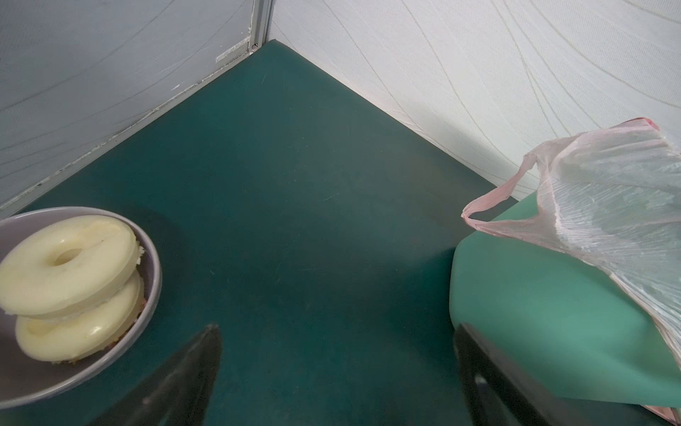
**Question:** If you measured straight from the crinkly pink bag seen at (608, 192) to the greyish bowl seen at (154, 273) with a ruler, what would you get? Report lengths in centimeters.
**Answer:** 37.6 cm

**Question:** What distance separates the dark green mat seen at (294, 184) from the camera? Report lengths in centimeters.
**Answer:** 35.2 cm

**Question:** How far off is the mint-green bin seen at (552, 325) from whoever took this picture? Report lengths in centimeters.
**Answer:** 23.0 cm

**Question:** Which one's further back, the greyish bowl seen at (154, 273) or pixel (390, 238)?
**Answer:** pixel (390, 238)

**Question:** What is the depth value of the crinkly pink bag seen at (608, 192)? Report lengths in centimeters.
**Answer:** 19.6 cm

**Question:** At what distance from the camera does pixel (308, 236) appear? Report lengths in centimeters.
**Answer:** 31.6 cm

